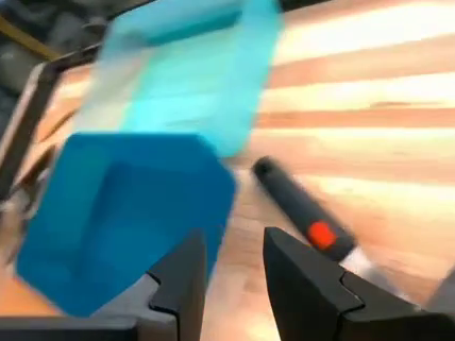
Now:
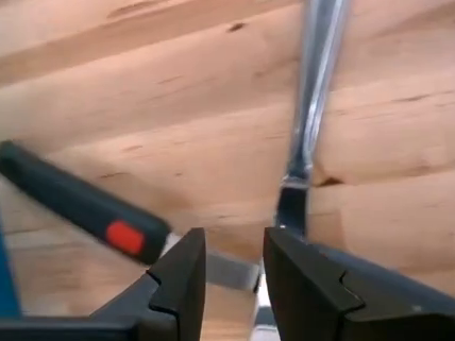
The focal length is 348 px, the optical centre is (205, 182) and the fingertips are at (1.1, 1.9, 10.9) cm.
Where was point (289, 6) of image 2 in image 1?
out of view
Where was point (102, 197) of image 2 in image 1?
[318, 206]
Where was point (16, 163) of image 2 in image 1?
[267, 168]
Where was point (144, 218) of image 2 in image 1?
[338, 229]
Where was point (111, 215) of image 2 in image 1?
[317, 218]
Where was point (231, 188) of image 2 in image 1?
[417, 243]
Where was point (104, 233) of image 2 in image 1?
[307, 228]
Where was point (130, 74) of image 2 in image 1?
[368, 143]
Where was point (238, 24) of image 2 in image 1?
out of view
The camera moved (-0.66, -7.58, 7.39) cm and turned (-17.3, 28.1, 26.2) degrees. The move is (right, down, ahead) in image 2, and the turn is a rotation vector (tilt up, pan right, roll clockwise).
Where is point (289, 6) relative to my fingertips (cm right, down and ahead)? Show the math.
In image 1: out of view, so can't triangulate
Depth by eye ≈ 17.1 cm
Right of the camera = (x − centre x) × depth ÷ focal length = (289 − 205) × 17.1 ÷ 348 = 4.1 cm
Down from the camera = (y − centre y) × depth ÷ focal length = (6 − 182) × 17.1 ÷ 348 = -8.6 cm
Offset = (right, down, depth) − fingertips = (4.1, -8.6, 17.1) − (1.1, 1.9, 10.9) = (3.0, -10.5, 6.2) cm
Would the fingertips close on that exact spot? no
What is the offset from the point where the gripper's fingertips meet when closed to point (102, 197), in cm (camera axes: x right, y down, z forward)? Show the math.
In image 1: (318, 206)
Lens distortion: small
Corrected for the turn = (318, 206) rotated by (17.3, -28.1, -26.2) degrees = (123, 88)
Shift in y = 88 − 197 = -109 px
Pixels from centre = 88 − 182 = -94 px
Depth = (focal length × move down − pixels from centre × move ahead) ÷ shift = (348 × (-7.58) − (-94) × 7.39) ÷ (-109) = (-2637.84 − (-694.66)) ÷ (-109) = -1943.18 ÷ (-109) = 17.8 cm
Right of the camera = (x − centre x) × depth ÷ focal length = (102 − 205) × 17.8 ÷ 348 = -5.3 cm
Down from the camera = (y − centre y) × depth ÷ focal length = (197 − 182) × 17.8 ÷ 348 = 0.8 cm
Offset = (right, down, depth) − fingertips = (-5.3, 0.8, 17.8) − (1.1, 1.9, 10.9) = (-6.4, -1.1, 6.9) cm
Would the fingertips close on that exact spot? no
